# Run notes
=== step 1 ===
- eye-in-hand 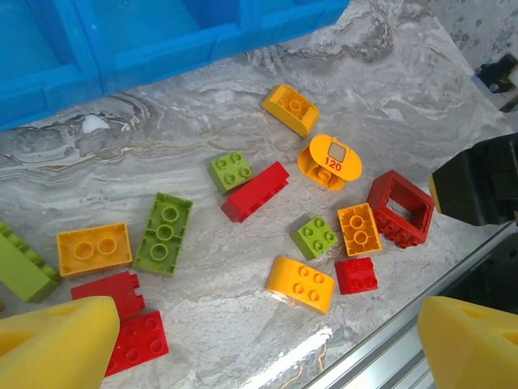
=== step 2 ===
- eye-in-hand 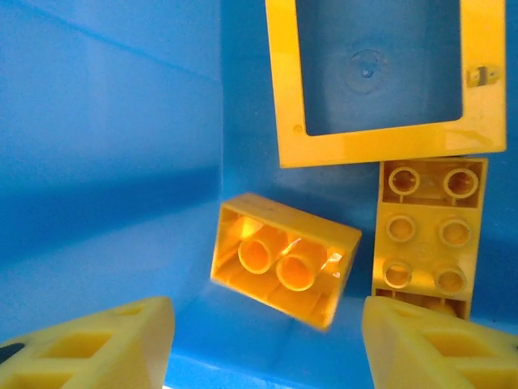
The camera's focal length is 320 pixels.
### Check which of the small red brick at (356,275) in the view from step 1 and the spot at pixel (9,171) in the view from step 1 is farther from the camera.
small red brick at (356,275) in the view from step 1

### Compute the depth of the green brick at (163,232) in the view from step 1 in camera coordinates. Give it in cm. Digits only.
26.2

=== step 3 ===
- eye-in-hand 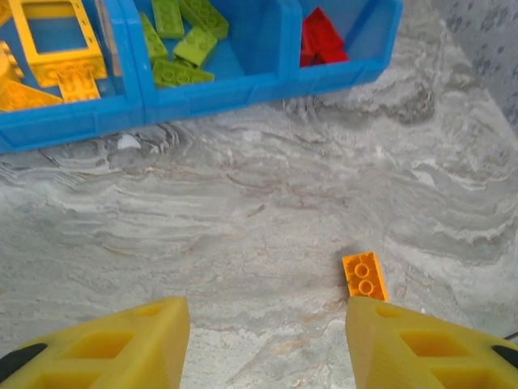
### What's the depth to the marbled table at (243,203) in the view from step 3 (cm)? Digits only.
32.9

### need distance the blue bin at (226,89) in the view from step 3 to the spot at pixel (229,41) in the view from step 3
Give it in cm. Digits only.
13.5

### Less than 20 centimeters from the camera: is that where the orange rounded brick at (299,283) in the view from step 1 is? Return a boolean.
False

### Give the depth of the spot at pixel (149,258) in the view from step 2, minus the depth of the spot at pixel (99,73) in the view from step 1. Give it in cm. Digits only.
-13.8

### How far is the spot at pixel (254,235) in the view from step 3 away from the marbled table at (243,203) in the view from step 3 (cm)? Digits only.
3.6

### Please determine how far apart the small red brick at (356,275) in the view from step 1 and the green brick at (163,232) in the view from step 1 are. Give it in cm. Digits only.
18.4

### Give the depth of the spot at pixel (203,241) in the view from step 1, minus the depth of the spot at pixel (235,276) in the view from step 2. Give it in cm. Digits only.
16.2

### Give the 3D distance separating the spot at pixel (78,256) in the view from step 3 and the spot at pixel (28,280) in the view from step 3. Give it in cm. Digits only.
3.8

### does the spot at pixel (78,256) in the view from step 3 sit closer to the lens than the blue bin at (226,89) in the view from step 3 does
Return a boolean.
True

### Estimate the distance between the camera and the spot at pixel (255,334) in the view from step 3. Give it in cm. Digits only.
28.1

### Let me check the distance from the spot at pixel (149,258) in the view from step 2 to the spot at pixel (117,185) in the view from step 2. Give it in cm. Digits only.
2.9

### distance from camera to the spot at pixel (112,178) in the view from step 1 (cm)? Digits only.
27.8

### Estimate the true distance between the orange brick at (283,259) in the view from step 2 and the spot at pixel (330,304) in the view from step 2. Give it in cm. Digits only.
2.3

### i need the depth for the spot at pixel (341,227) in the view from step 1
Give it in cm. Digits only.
33.8

